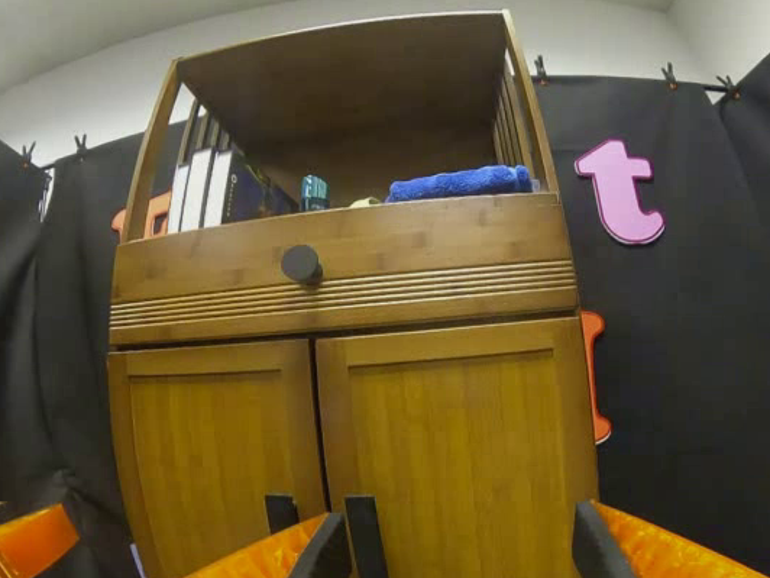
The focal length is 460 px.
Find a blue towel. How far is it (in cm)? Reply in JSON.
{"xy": [494, 178], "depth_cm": 55.4}
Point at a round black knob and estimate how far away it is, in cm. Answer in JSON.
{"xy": [301, 265], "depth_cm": 45.5}
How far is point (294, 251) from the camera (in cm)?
45.8
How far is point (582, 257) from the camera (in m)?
0.998
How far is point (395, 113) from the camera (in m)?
0.910
